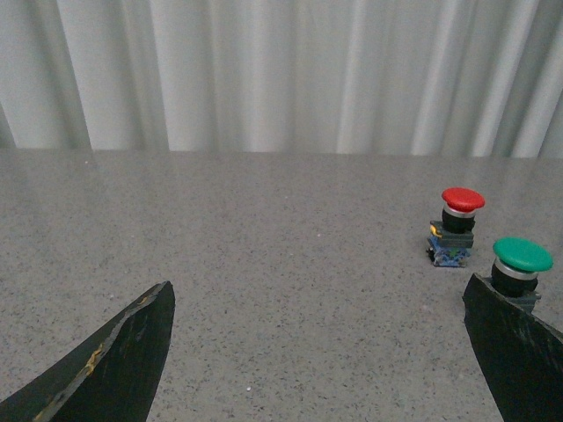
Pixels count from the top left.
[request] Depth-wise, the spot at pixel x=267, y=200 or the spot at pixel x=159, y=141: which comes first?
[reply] The spot at pixel x=267, y=200, it seems.
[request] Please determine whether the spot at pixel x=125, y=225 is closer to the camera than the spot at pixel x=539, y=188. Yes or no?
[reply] Yes.
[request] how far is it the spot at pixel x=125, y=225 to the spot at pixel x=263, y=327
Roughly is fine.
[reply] It's about 9 inches.
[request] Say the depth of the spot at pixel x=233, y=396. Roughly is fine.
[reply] It's roughly 9 inches from the lens.
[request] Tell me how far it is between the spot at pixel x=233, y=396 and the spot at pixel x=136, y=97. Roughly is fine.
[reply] I get 23 inches.
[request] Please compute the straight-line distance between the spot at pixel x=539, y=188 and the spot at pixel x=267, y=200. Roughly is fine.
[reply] I'd say 16 inches.
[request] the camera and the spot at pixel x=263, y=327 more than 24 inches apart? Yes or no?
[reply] No.
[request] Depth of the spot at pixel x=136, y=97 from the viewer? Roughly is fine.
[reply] It's about 25 inches away.
